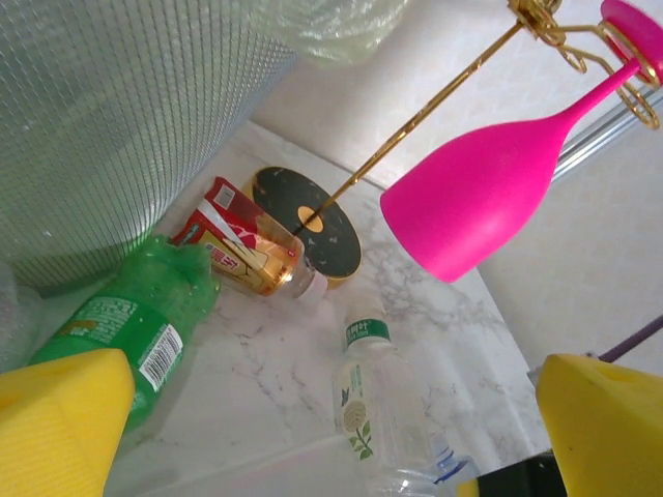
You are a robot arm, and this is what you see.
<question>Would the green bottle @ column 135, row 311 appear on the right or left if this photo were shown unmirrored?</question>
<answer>Left</answer>
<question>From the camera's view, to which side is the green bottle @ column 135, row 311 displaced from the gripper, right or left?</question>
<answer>Left</answer>
